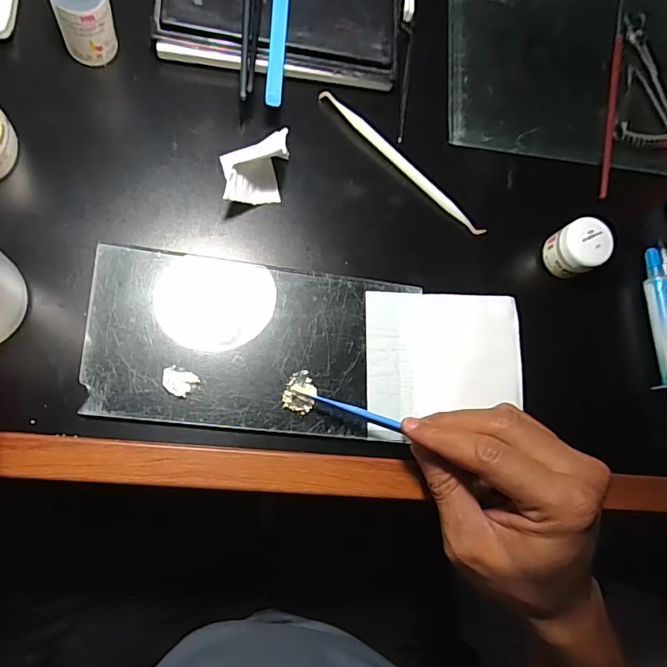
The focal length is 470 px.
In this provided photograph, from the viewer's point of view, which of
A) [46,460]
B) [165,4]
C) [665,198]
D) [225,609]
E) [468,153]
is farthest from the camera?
[225,609]

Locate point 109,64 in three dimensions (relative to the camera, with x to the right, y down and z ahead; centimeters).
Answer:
(-14.0, -16.2, 30.2)

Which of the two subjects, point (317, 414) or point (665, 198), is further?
point (665, 198)

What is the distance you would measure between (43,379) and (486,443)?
24.2 cm

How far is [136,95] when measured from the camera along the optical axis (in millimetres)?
304

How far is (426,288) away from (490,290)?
0.045 meters

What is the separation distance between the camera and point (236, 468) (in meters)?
0.260

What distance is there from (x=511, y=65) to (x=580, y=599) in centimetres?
34.9

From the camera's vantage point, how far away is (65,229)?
0.883 feet

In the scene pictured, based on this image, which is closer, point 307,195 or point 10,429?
point 10,429

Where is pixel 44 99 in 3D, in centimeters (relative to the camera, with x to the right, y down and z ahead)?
(-17.6, -13.8, 28.9)

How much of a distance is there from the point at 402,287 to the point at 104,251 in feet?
0.600

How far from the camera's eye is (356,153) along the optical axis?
33.1cm

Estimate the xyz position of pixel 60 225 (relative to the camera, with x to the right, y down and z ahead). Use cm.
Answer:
(-16.1, -6.2, 26.9)

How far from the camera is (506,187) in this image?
1.168 feet

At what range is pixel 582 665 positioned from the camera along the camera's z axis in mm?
248

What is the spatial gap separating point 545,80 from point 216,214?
25.4 centimetres

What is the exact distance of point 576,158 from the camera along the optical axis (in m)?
0.368

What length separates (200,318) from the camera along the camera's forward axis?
0.274 meters

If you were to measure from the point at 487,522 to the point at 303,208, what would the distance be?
218mm

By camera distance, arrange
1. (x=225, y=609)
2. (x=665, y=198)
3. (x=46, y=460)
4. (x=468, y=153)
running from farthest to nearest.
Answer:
(x=225, y=609)
(x=665, y=198)
(x=468, y=153)
(x=46, y=460)

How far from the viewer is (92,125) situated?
292mm

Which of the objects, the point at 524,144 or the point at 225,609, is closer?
the point at 524,144
